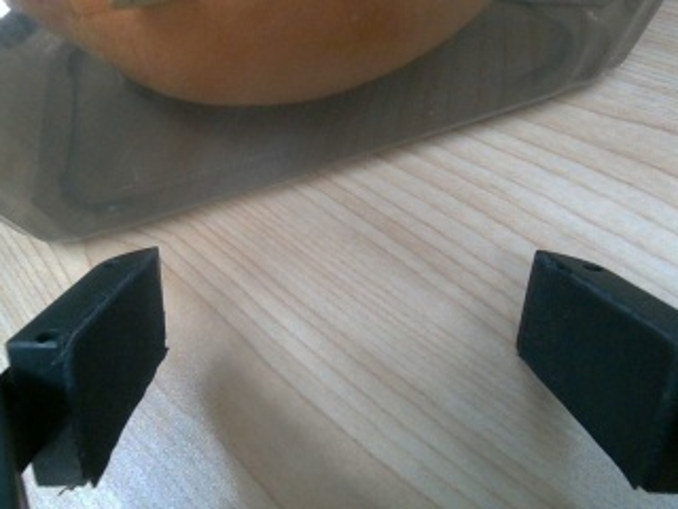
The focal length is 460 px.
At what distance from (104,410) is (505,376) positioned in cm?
8.0

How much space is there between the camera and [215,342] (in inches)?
4.45

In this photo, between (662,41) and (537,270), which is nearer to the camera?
(537,270)

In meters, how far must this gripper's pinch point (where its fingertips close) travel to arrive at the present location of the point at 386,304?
0.014

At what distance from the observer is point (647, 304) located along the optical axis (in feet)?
0.233

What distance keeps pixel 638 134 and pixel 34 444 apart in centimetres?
15.5

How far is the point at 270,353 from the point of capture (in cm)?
11.0

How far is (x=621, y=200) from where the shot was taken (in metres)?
0.123

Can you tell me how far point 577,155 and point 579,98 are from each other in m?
0.023

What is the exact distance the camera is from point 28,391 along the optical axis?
0.058m

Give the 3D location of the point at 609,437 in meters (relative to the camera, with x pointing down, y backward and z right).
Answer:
(0.027, -0.073, 0.040)

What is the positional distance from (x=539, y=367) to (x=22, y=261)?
0.471 ft

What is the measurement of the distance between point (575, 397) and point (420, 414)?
0.032m

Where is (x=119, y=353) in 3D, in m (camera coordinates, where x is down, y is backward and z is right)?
(0.016, -0.072, -0.036)

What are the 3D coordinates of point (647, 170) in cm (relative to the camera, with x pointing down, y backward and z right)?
(-2.2, -12.7, 7.9)

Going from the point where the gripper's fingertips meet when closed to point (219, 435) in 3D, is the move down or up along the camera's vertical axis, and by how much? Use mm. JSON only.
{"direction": "down", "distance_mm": 34}

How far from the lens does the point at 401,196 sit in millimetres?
130

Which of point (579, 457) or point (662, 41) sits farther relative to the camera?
point (662, 41)

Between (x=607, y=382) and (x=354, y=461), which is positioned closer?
(x=607, y=382)

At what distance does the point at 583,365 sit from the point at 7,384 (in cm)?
8.6

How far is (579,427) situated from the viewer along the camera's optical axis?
3.79 inches

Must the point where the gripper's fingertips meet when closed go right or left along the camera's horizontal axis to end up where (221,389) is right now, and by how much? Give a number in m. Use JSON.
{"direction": "left", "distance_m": 0.026}

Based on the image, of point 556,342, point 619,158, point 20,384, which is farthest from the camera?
point 619,158

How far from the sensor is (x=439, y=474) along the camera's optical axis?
3.70 inches

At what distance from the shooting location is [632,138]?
132 mm

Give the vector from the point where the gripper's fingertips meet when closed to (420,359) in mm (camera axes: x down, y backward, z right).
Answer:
(17, 6, 20)

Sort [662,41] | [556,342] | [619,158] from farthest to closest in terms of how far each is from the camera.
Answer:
1. [662,41]
2. [619,158]
3. [556,342]
